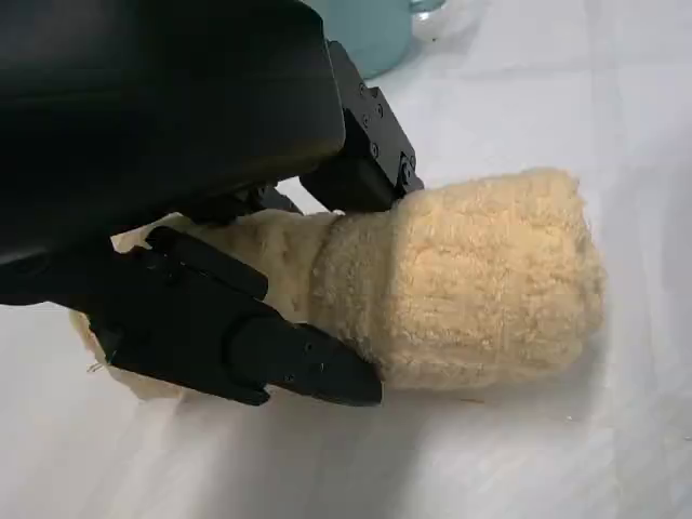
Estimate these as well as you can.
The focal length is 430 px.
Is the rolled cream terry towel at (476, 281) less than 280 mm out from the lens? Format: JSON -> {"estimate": true}
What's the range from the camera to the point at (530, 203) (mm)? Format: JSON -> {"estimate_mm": 116}
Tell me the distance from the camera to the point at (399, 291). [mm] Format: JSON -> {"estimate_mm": 117}
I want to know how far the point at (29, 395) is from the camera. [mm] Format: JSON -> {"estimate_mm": 217}
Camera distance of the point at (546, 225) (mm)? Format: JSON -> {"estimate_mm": 113}
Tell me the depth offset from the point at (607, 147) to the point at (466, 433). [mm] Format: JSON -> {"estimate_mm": -49}
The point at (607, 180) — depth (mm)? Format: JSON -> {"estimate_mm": 176}
